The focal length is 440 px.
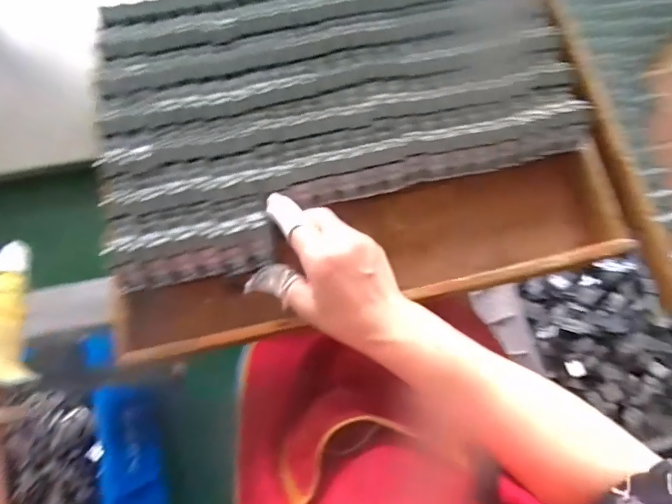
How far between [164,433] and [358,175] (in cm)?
97.1

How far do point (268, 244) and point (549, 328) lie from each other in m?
0.68

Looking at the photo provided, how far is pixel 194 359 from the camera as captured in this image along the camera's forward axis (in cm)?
116.3

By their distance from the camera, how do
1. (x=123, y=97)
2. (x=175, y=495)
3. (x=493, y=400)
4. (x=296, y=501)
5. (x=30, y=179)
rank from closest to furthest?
1. (x=493, y=400)
2. (x=296, y=501)
3. (x=123, y=97)
4. (x=30, y=179)
5. (x=175, y=495)

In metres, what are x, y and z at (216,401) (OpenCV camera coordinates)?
(-0.304, 0.384, 1.177)

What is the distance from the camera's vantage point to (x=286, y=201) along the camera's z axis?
1.259ft

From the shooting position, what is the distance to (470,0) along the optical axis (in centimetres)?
47.8

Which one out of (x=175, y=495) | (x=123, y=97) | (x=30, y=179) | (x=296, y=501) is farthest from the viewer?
(x=175, y=495)

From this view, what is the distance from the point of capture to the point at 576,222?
45.0 cm

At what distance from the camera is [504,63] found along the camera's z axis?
1.436 feet

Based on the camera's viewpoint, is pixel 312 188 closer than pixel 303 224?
No

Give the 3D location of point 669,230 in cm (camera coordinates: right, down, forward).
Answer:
(33.7, -2.2, 41.6)

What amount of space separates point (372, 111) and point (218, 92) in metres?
0.16

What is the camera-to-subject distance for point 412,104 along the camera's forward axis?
1.425ft

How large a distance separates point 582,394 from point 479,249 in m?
0.58

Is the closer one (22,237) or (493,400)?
(493,400)

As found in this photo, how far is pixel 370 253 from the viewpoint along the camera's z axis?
35.5 centimetres

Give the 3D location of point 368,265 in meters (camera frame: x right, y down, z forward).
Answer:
(0.027, 0.010, 0.352)

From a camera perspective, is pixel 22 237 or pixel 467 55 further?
pixel 22 237

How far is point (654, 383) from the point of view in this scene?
2.676 feet

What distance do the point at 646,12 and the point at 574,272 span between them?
1.731ft

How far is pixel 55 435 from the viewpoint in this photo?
962 millimetres
